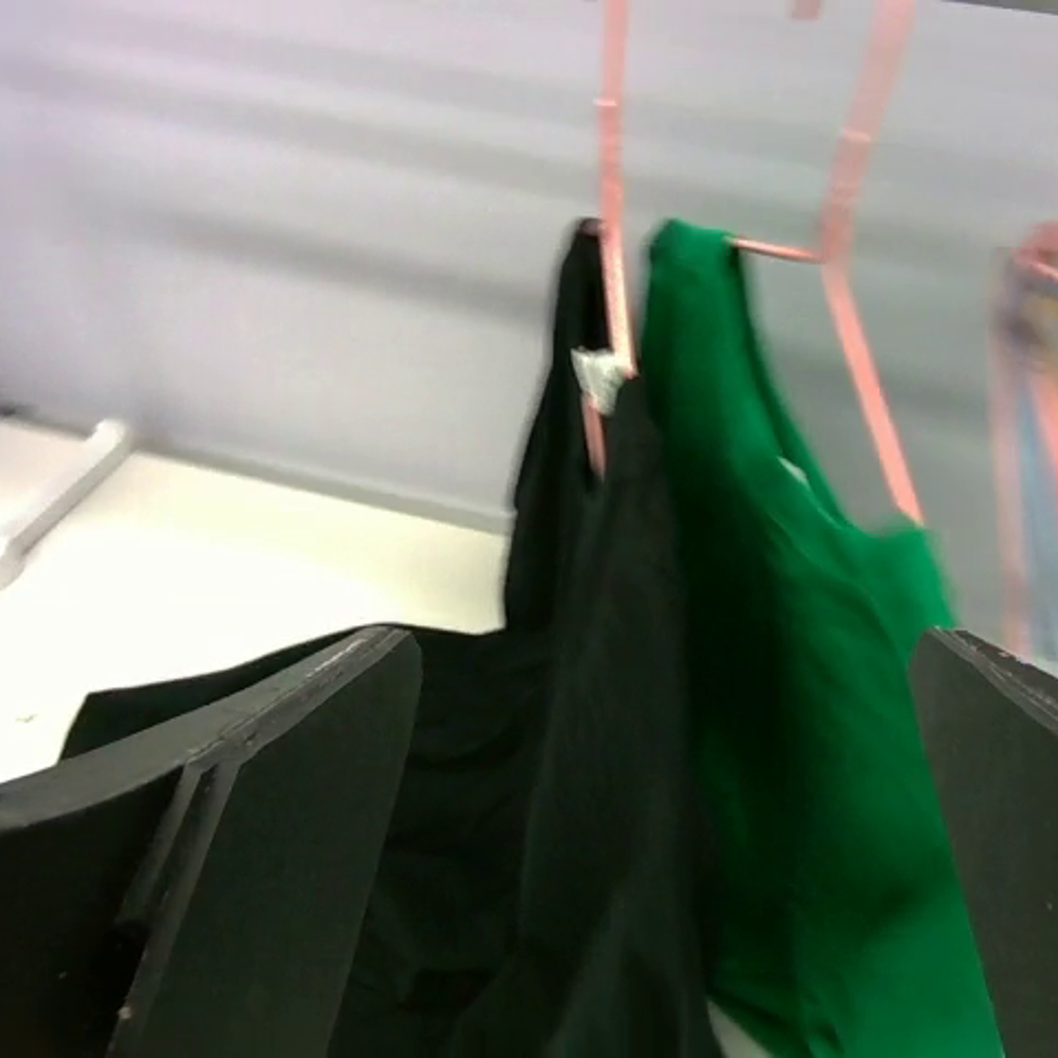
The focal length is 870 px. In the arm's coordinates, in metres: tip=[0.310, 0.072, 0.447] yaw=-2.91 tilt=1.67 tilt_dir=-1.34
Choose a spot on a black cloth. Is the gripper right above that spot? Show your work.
Black cloth: at (583, 688)
Going straight down, the gripper lands at: (629, 997)
Error right in the picture: about -0.020 m
Error up in the picture: about 0.087 m
Picture right, in the arm's axes = (cos(yaw), sin(yaw)) = (cos(-2.91), sin(-2.91)) = (-0.973, -0.230)
Picture up, in the arm's axes = (-sin(yaw), cos(yaw)) = (0.230, -0.973)
Move = error right * picture right + error up * picture up = -0.020 * (-0.973, -0.230) + 0.087 * (0.230, -0.973) = (0.039, -0.080) m
Target = tip + move = (0.310, 0.072) + (0.039, -0.080) = (0.349, -0.008) m
Distance to move = sqrt(0.039^2 + (-0.080)^2) = 0.089 m
Lined up (within 0.02 m)? 0.089 >= 0.02, so no
